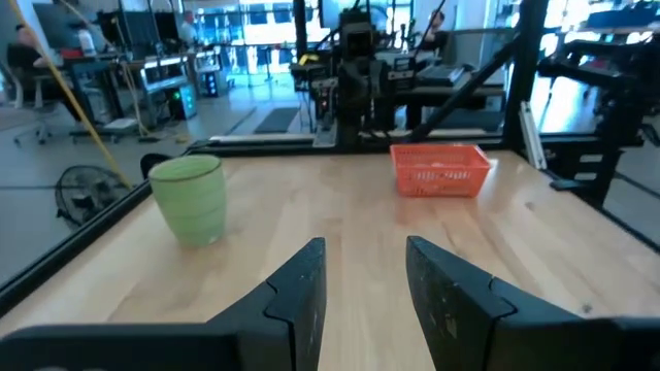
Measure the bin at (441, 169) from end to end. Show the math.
Actual size ≈ 14.2 cm
Edge pixels: (395, 171), (489, 171)
Size in pixels = 489 − 395 = 94 px
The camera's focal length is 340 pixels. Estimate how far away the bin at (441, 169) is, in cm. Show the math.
Depth = focal length × actual size / size in pixels = 340 × 14.2 / 94 = 51.4 cm
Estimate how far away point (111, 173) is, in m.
1.559
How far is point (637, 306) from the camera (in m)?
0.315
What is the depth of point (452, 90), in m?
1.076
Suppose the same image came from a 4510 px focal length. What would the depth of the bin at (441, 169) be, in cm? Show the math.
Depth = focal length × actual size / size in pixels = 4510 × 14.2 / 94 = 681.3 cm
